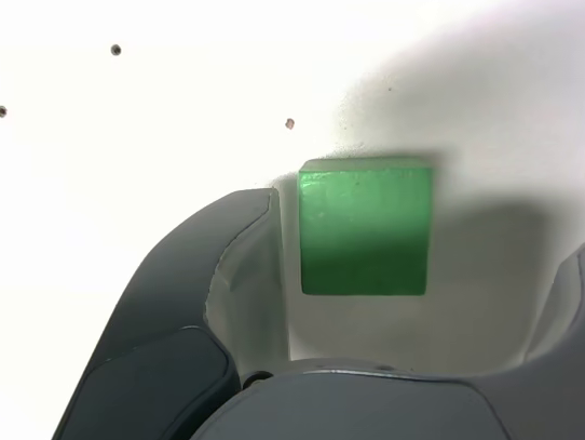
In this photo, of pixel (93, 405) and pixel (132, 111), the more distant one is pixel (132, 111).
The green cube at (366, 226) has a depth from the camera of 13cm.
Relative to the camera, pixel (50, 70) sits at a depth of 17cm.
